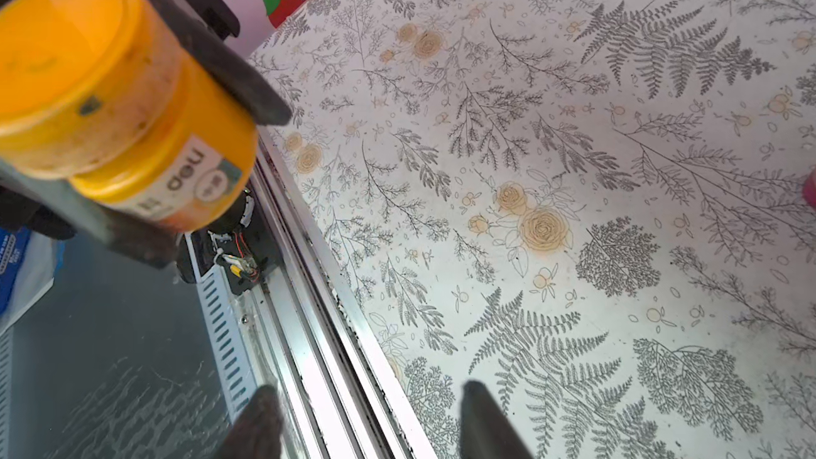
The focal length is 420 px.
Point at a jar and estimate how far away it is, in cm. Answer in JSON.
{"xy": [78, 90], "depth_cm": 5.9}
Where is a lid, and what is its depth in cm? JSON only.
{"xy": [49, 45], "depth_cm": 6.5}
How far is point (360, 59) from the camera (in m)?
0.574
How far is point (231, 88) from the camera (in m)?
0.090
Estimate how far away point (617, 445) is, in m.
0.296
